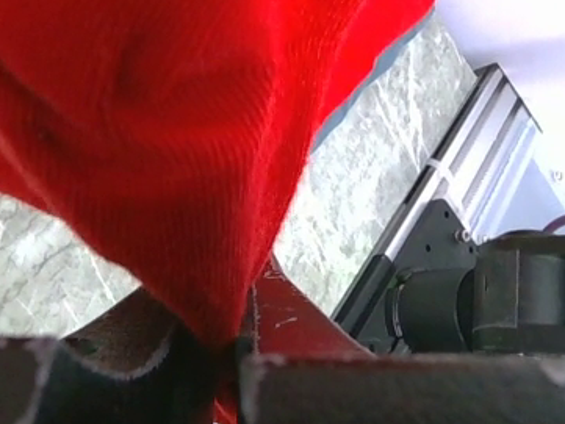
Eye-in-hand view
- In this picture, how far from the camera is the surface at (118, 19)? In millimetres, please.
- 78 mm.
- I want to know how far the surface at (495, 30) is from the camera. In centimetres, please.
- 59.2 cm.
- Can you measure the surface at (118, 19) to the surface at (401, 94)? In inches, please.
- 18.3 in.
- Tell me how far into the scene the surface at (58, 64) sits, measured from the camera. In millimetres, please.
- 79 mm.
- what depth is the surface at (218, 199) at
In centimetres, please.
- 8.6 cm.
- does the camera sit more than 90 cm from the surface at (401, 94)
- No.
